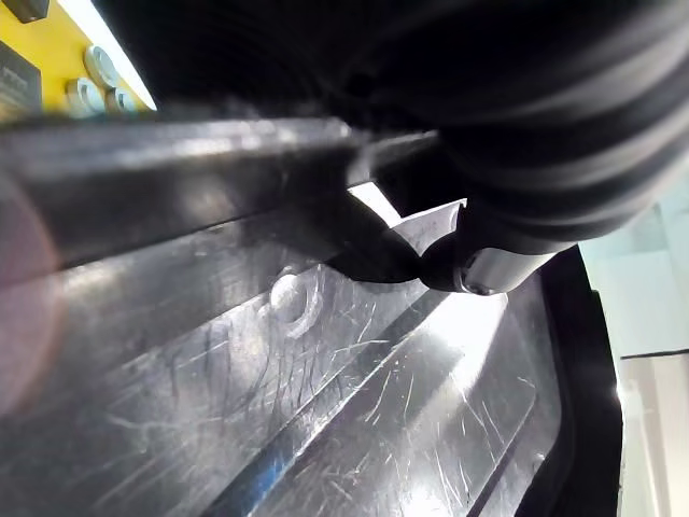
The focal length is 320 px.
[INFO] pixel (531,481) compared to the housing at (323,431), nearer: housing at (323,431)
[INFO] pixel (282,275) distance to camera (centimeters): 8.5
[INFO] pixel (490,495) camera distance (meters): 0.127
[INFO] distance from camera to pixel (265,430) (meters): 0.076
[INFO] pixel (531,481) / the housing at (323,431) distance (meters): 0.116
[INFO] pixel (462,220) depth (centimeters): 7.7
